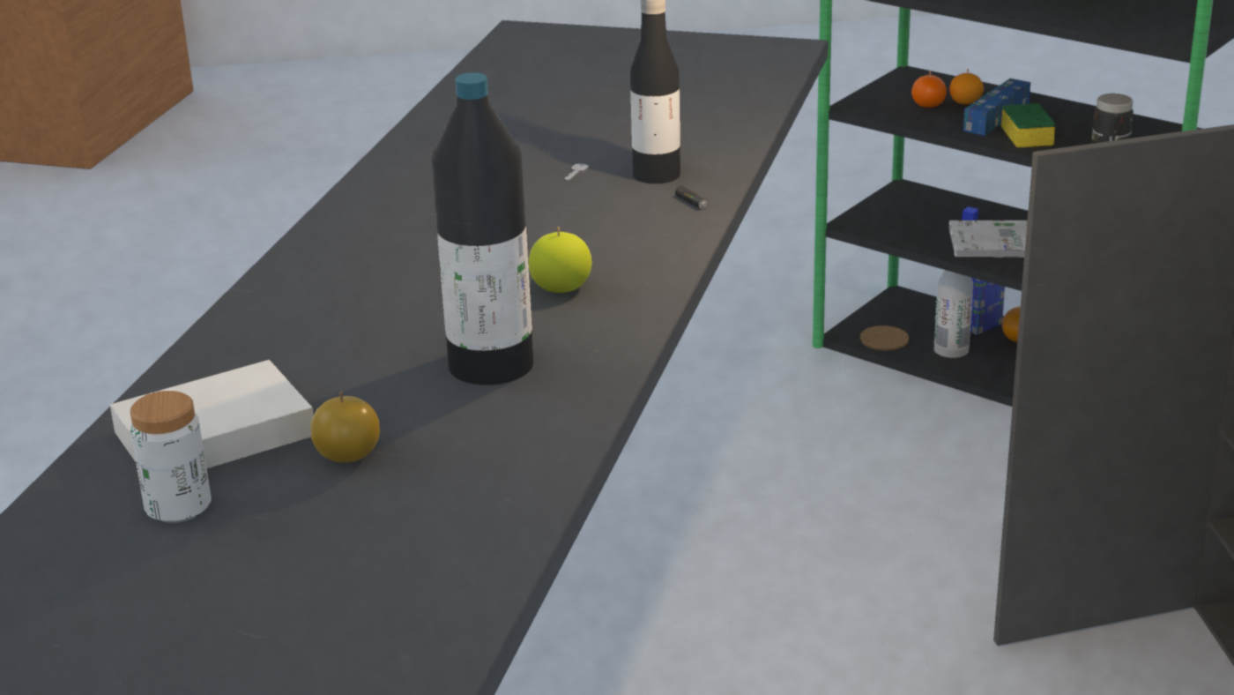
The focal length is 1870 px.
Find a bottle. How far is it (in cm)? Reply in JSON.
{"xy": [655, 100], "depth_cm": 227.8}
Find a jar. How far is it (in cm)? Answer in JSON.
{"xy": [169, 456], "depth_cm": 164.8}
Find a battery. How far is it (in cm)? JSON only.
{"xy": [691, 197], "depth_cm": 226.2}
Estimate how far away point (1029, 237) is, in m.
2.44
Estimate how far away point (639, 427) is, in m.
3.34
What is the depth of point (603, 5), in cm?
516.8
